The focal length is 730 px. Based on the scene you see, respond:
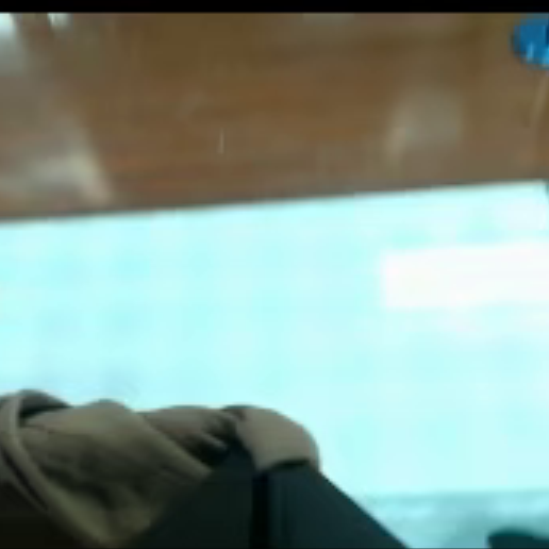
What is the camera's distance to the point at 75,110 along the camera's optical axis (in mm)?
999

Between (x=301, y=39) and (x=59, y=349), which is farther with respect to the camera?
(x=301, y=39)

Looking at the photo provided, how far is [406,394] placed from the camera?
0.71 metres

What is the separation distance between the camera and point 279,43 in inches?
41.62

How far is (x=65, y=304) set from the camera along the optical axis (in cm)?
80.8

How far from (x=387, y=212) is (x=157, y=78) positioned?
39.4cm

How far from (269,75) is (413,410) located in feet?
1.74

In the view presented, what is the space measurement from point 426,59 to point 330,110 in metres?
0.16

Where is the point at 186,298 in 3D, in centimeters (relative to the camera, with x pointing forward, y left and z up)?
(80.2, 9.7, -2.6)

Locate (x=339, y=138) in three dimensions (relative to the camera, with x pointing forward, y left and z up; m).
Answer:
(0.935, -0.082, 0.170)

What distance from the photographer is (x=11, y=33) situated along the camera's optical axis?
111.3 cm

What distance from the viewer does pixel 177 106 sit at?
3.250 ft

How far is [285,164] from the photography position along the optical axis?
915 millimetres

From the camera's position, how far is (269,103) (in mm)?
982

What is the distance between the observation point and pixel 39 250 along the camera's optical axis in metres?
0.86

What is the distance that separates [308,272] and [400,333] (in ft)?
0.41

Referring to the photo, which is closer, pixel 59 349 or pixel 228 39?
pixel 59 349

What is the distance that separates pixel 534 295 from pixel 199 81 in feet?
1.75

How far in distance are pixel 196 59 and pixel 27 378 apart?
528 mm

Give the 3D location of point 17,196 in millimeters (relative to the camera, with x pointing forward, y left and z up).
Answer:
(912, 320, 97)
